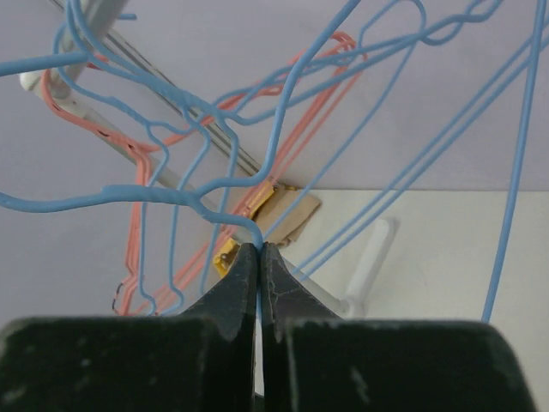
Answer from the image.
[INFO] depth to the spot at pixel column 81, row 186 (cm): 71.5
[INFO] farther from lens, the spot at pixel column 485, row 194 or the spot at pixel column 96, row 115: spot at pixel column 485, row 194
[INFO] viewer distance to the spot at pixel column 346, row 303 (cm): 60.3
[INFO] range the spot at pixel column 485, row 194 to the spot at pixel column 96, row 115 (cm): 56.7
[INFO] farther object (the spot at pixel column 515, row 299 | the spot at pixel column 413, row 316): spot at pixel column 413, row 316
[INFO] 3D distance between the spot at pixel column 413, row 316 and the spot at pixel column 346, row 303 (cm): 10.2
